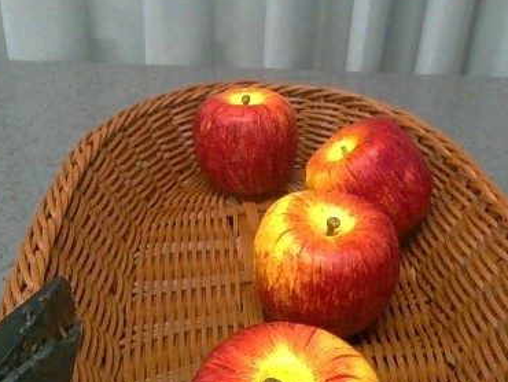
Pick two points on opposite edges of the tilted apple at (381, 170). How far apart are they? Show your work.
True span ~ 6.5 cm
Opposite edges: (327, 142), (430, 196)
Span in pixels = sqrt((430 - 327)**2 + (196 - 142)**2) = 116 px
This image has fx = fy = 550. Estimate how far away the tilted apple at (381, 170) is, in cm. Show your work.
Depth = focal length * true span / span in pixels = 550 * 6.5 / 116 = 30.8 cm
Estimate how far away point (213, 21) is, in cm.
66.1
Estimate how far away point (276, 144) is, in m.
0.348
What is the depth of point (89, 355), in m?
0.240
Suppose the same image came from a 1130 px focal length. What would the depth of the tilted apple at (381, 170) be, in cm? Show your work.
Depth = focal length * true span / span in pixels = 1130 * 6.5 / 116 = 63.3 cm
